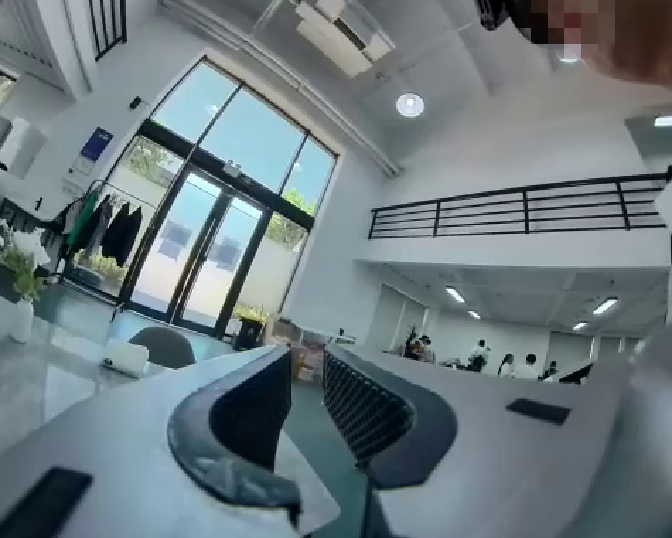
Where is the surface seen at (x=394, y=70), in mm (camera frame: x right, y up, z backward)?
(1344, 4029, -3292)

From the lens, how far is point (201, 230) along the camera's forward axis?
3.026 meters

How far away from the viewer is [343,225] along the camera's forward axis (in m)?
4.509

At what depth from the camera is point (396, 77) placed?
3.429 m

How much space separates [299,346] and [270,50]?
207.90 inches

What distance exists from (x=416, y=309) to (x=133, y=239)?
261.75 inches

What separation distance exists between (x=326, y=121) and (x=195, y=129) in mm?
2696

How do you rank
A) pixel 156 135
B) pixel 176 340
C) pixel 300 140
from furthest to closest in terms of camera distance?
1. pixel 300 140
2. pixel 156 135
3. pixel 176 340

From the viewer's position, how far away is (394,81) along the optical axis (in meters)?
3.540

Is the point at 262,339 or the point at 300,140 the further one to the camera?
the point at 300,140

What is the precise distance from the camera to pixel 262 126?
3.420 metres

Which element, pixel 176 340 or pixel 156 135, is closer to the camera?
pixel 176 340

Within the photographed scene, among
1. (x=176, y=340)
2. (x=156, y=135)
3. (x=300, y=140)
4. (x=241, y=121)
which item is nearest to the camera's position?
(x=176, y=340)

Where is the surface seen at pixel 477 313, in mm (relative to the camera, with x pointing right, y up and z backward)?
(3960, -1307, -5555)

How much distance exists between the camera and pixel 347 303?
464.8 cm

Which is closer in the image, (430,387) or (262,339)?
(430,387)

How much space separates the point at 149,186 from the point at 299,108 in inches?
124.64

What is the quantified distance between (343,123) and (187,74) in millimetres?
3214

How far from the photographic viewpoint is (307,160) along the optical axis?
4.190 metres

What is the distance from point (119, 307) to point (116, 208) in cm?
144.2

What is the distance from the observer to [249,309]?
362.3 centimetres

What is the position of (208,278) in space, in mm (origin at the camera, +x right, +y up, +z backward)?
(-2104, -194, -3185)

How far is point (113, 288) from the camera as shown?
2.185 meters
